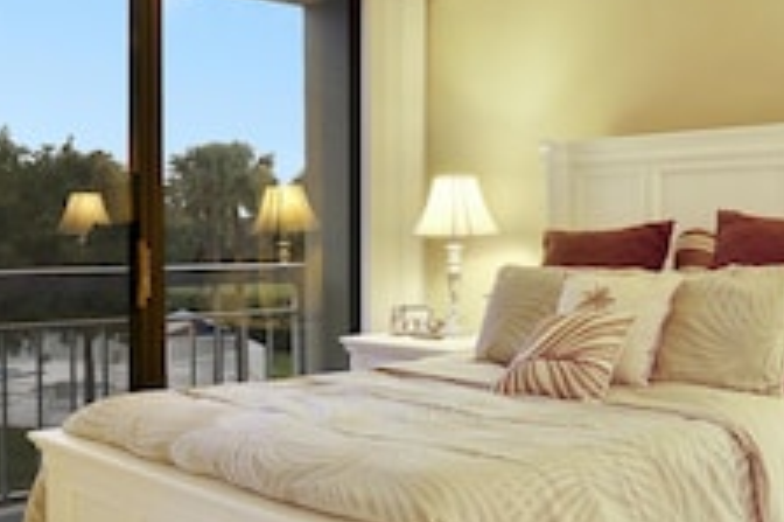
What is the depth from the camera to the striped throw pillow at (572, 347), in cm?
299.2
